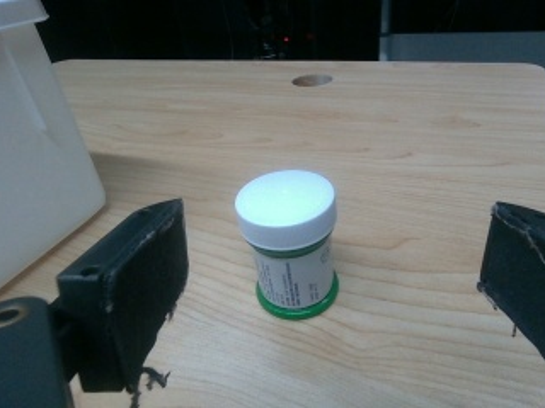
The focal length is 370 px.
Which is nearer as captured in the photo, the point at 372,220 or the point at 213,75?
the point at 372,220

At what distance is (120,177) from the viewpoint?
0.299m

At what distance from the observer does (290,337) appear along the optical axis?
156 millimetres

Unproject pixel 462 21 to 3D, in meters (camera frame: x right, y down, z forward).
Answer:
(0.825, -0.795, 1.542)

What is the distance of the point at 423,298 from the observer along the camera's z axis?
0.531 ft

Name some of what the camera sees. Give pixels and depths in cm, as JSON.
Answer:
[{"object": "open white bin", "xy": [4, 170], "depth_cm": 19.3}, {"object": "jar", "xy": [288, 243], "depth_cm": 13.8}]

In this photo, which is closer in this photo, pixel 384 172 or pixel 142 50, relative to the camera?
pixel 384 172

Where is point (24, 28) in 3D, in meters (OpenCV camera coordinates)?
(-0.121, -0.087, 0.189)

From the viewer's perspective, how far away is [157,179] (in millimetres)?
287

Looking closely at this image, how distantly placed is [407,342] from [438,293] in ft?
0.102

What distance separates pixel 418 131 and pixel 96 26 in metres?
1.902

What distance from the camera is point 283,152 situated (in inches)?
11.71

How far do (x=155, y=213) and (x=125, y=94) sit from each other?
45.3 cm

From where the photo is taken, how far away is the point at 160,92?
47.8 cm

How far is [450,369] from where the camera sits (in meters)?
0.134

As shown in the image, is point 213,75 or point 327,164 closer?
point 327,164

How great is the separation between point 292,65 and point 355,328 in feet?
1.413

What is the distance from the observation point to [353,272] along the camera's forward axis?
181 mm
